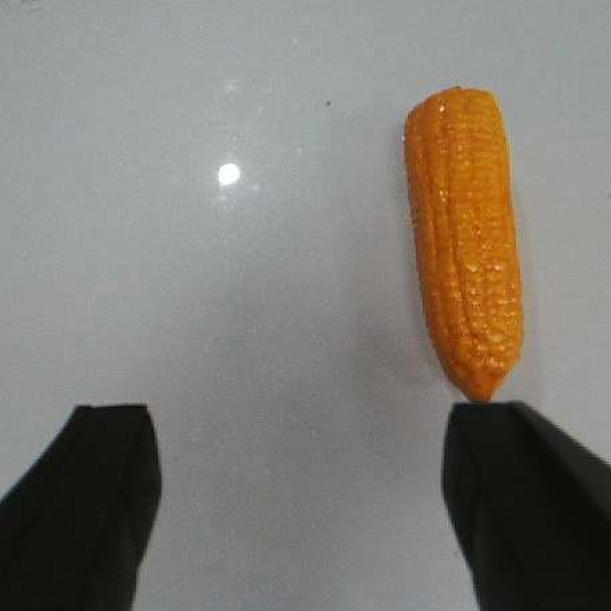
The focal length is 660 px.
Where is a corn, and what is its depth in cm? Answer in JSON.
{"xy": [465, 262], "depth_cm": 25.9}
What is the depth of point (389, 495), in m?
0.271
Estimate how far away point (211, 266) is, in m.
0.318
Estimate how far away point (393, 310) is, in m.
0.298
